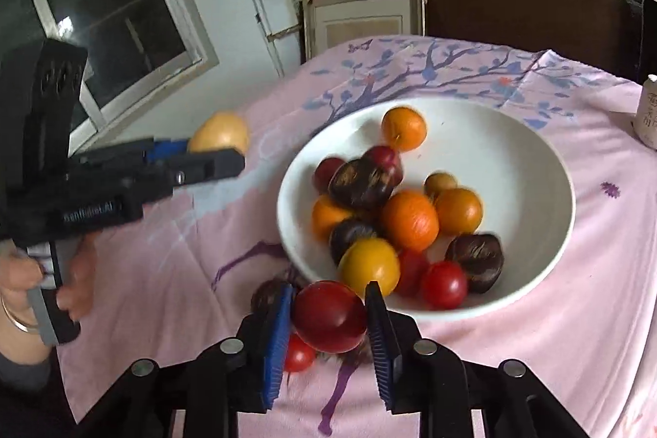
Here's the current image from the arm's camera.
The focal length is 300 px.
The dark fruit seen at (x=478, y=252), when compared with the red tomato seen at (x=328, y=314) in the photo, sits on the right.
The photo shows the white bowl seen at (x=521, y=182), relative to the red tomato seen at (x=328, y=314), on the right.
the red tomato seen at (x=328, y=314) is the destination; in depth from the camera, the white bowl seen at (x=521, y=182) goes closer
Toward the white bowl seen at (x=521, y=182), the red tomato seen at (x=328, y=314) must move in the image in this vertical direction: up.
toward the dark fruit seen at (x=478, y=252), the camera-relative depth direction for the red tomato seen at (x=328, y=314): farther
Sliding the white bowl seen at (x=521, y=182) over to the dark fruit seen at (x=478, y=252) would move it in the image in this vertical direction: down.
